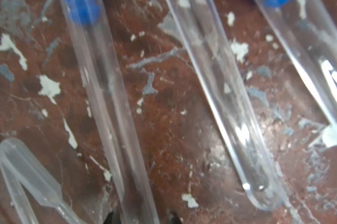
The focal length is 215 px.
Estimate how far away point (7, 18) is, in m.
0.091
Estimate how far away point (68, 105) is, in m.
0.097
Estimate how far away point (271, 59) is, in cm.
8.7
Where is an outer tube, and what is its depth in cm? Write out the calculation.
Location: (96, 71)
Opposite edges: (97, 128), (132, 118)
Size in pixels = sqrt((132 - 97)^2 + (128 - 118)^2) = 36 px
Real size ≈ 1.7 cm
Distance = focal length * real size / size in pixels = 215 * 1.7 / 36 = 10.2 cm
